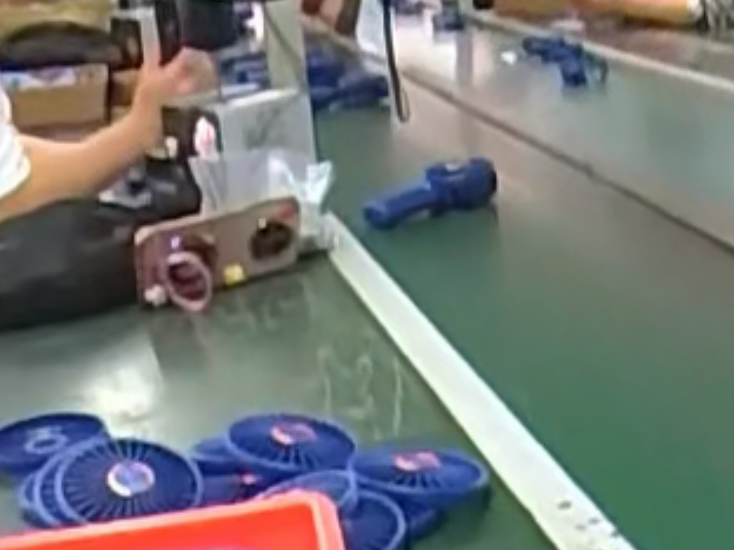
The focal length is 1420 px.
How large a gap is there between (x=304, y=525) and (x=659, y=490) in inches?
24.85

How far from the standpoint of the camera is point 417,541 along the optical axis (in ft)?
2.73

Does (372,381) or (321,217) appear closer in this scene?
(372,381)

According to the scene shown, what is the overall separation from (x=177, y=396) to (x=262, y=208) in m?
0.28

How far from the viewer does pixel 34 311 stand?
1398 mm

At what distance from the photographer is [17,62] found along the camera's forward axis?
2831 mm

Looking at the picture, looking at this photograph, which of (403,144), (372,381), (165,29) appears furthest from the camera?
(403,144)

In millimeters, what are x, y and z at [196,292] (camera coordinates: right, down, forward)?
(-167, 17, 1400)

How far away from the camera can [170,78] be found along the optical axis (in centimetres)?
177.5

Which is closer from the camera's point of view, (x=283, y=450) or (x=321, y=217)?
(x=283, y=450)

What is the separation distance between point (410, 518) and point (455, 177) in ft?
3.06

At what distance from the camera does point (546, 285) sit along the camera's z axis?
1.69 m

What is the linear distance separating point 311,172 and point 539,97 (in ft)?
4.60

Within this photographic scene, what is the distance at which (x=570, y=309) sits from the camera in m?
1.60

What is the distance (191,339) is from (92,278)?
15.3 cm

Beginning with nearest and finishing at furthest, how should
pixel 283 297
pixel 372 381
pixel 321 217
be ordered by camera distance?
pixel 372 381 → pixel 283 297 → pixel 321 217

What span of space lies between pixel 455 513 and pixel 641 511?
49.9 centimetres

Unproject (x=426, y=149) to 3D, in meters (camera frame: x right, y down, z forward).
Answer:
(0.110, -0.229, 2.572)

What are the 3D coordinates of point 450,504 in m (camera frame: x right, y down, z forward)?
(0.052, 0.141, 0.879)

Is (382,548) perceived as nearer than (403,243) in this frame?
Yes

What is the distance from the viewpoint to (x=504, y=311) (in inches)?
65.80

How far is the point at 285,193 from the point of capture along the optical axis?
144.7cm

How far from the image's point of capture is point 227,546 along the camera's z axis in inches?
29.82
